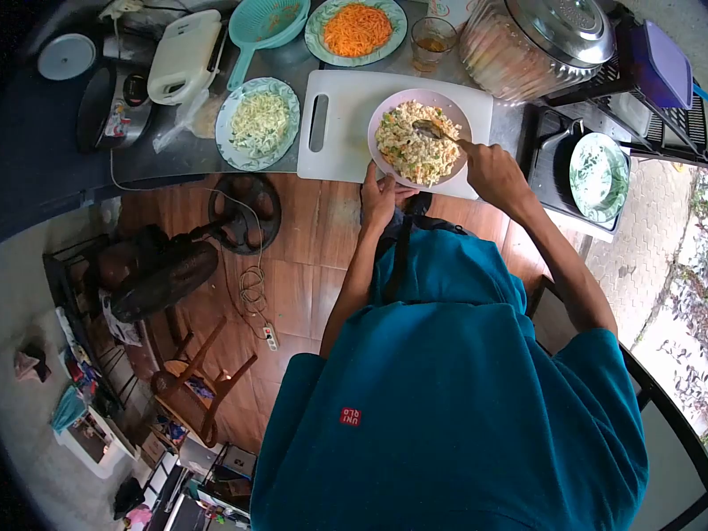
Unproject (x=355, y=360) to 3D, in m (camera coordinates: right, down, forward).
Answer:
(0.001, 0.112, 0.307)

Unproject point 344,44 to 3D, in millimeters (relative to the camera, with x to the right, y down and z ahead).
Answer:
(-34, -462, 427)

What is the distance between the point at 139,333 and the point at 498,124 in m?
2.23

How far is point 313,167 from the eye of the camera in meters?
0.55

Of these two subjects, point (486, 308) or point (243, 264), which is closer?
point (486, 308)

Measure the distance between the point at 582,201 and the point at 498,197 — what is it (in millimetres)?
372

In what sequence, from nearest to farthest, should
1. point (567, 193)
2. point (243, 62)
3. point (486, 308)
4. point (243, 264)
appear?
point (486, 308) < point (243, 62) < point (567, 193) < point (243, 264)

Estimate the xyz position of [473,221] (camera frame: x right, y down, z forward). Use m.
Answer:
(0.606, -0.230, 1.282)

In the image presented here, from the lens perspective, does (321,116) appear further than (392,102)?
Yes

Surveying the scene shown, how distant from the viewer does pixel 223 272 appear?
1609mm

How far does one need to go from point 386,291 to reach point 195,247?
79.4 cm

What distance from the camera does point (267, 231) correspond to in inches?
56.60

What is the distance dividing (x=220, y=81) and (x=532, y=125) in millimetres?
777

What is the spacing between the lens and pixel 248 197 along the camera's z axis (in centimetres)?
138.3

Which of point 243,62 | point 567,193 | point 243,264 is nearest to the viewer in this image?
point 243,62

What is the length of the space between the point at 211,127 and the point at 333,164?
0.32 m

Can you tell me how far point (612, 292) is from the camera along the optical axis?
4.349ft

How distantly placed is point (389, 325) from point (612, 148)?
2.171ft

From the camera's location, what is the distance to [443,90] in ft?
1.50

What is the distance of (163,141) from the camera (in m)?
0.46

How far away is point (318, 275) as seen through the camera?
1.51 m

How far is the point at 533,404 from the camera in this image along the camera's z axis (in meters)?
0.17
